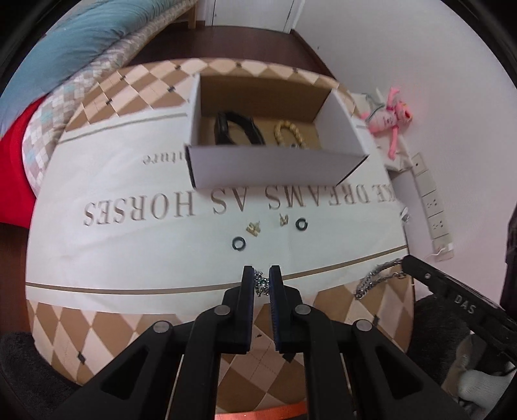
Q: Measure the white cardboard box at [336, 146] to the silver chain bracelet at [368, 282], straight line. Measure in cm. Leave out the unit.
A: 17.6
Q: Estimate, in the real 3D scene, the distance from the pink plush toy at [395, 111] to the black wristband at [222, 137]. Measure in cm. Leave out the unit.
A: 80.0
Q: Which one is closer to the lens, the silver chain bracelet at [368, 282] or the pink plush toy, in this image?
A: silver chain bracelet
